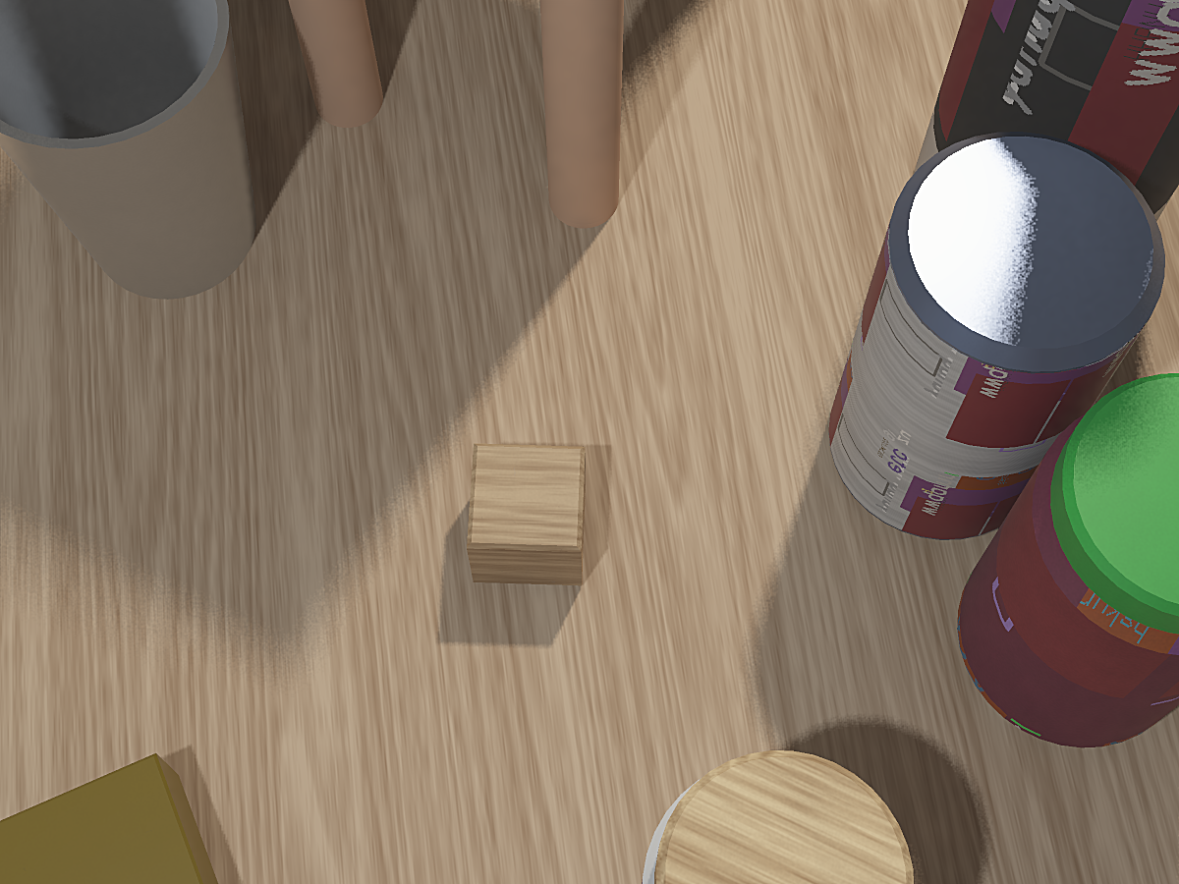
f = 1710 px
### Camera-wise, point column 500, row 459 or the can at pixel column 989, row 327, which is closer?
the can at pixel column 989, row 327

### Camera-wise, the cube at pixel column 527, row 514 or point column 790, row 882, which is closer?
point column 790, row 882

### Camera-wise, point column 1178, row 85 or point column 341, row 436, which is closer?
point column 1178, row 85

